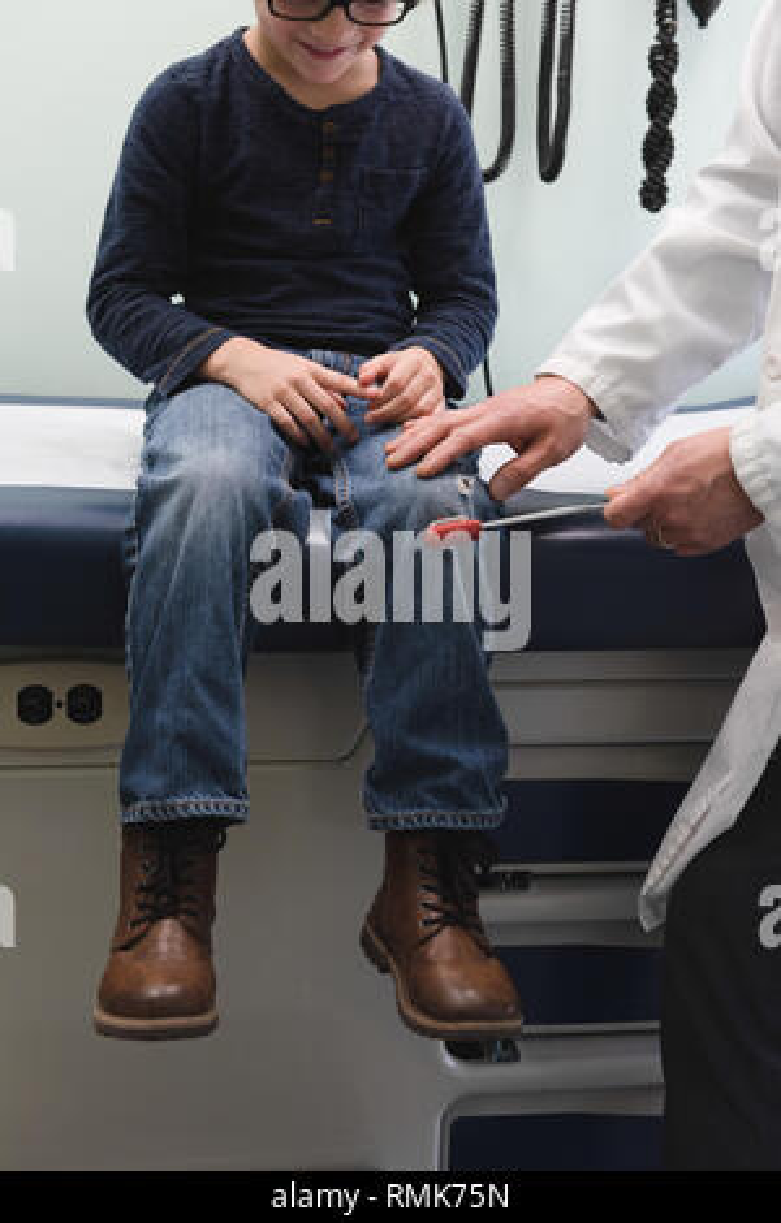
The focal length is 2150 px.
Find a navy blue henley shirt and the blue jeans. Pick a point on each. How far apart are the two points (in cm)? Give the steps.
Navy blue henley shirt: pixel (290, 225), depth ≈ 191.0 cm
Blue jeans: pixel (219, 625), depth ≈ 162.5 cm
Gap in the image plane ≈ 35.6 cm
Depth gap = 191.0 − 162.5 = 28.5 cm
Straight-line distance = √(gap in the image plane² + depth gap²) = √(35.6² + 28.5²) = 45.6 cm
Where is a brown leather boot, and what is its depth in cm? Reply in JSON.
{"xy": [162, 932], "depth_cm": 162.0}
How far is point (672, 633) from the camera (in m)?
1.79
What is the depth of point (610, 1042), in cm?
188.8
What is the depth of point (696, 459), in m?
1.65
